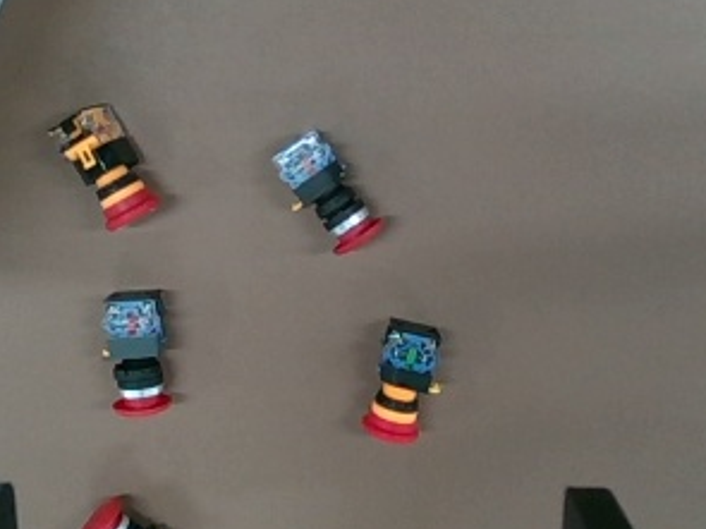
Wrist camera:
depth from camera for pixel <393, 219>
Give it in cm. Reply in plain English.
Along the camera's viewing axis, pixel <393, 219> is 61.3 centimetres out.
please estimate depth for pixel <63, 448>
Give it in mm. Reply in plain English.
From where the picture was taken, pixel <63, 448> is about 643 millimetres away.
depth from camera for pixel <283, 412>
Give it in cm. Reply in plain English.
In this image, the depth of pixel <283, 412> is roughly 64.2 centimetres.
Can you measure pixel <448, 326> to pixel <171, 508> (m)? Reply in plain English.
The actual distance between pixel <448, 326> and pixel <171, 508> is close to 0.230 metres.
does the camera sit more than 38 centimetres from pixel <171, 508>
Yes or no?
yes
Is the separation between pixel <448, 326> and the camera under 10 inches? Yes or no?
no
